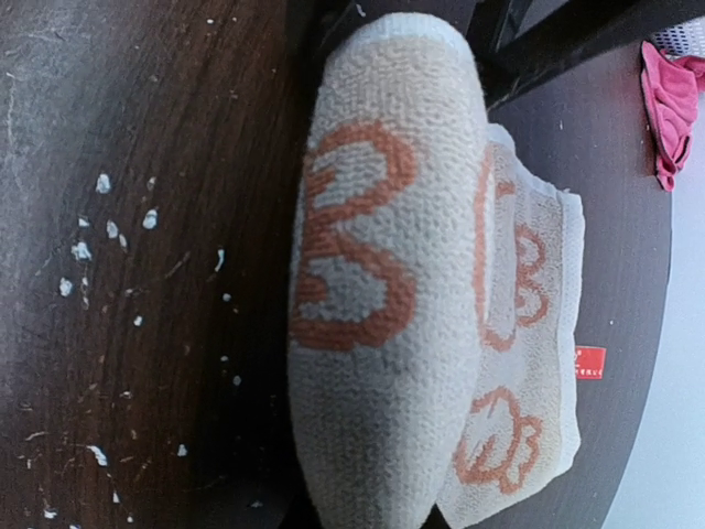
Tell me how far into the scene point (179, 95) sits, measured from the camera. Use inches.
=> 2.9 inches
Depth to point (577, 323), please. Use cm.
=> 19.4 centimetres
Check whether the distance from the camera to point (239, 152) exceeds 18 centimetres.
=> no
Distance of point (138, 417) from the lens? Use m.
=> 0.071 metres
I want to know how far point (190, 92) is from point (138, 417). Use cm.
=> 7.6 centimetres
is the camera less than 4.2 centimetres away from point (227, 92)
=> no
